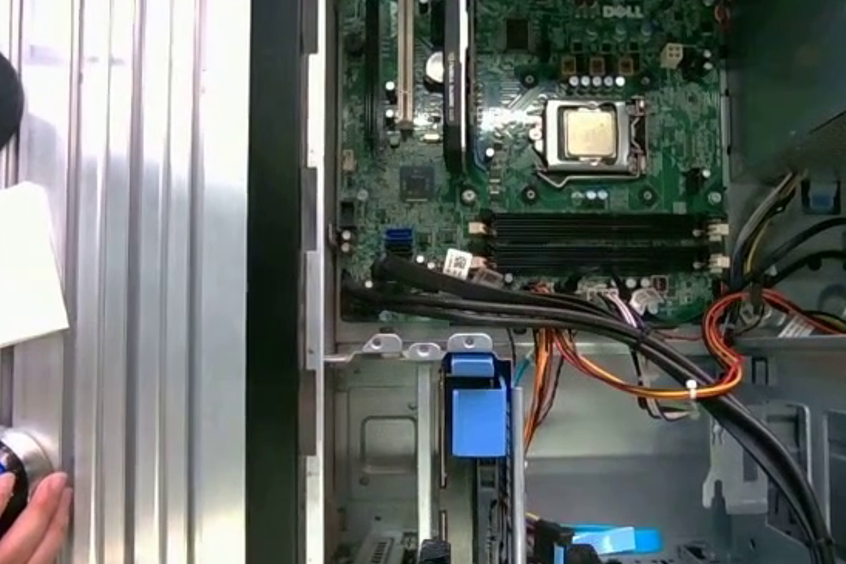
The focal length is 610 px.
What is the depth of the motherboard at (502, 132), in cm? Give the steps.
Physical size ≈ 24.3 cm
Endpoints: (341, 131), (720, 134)
Size in pixels = √((720 − 341)² + (134 − 131)²) = 379 px
Depth = focal length × physical size / size in pixels = 610 × 24.3 / 379 = 39.1 cm
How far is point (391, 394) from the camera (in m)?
0.391
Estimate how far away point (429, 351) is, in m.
0.237
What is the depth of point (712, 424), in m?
0.339
